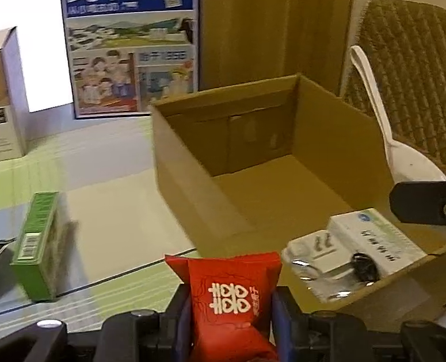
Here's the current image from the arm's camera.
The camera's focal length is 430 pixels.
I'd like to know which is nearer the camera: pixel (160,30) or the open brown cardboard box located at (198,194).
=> The open brown cardboard box located at (198,194).
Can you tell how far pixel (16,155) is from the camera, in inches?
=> 24.6 in.
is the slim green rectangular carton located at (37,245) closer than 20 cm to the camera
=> No.
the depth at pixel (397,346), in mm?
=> 87 mm.
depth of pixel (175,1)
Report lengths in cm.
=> 62.8 cm.
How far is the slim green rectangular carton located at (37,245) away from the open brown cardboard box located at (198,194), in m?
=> 0.171 m.
